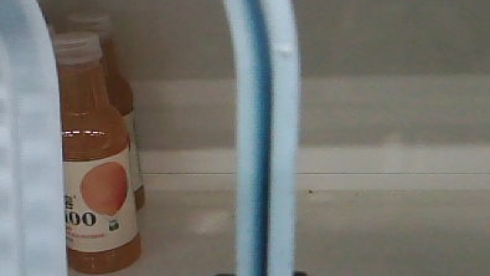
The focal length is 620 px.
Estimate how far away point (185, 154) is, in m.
0.666
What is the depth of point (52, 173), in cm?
23.5
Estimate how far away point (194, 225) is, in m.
0.609
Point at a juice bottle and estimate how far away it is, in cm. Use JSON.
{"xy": [94, 157], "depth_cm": 51.3}
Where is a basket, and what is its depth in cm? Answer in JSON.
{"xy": [37, 225], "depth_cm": 23.8}
